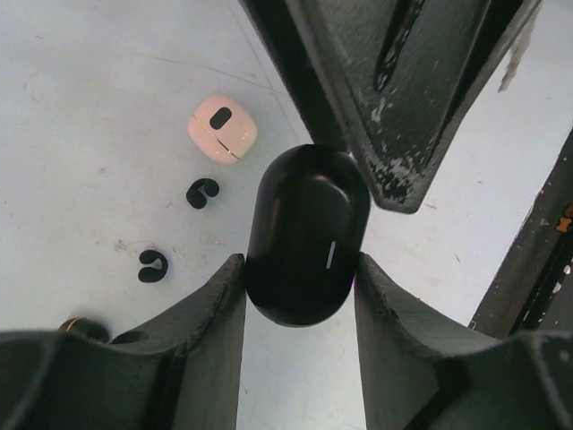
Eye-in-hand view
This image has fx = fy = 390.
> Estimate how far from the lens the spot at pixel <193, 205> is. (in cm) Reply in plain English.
The depth is 30.8 centimetres.
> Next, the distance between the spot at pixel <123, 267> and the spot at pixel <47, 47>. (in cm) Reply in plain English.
I get 23.8 centimetres.
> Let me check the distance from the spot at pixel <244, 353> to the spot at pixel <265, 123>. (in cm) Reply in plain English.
roughly 17.8 centimetres
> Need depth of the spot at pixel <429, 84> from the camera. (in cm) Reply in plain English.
8.7 centimetres.
